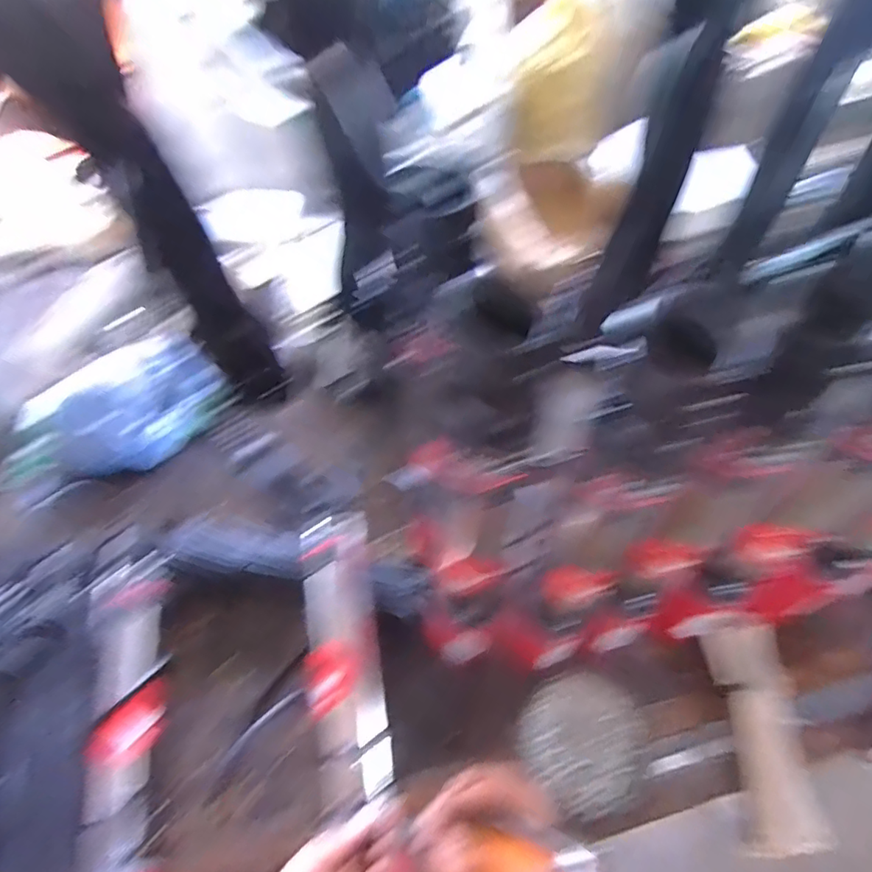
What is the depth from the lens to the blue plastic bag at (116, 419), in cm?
74.0
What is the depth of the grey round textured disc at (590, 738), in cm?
58.2
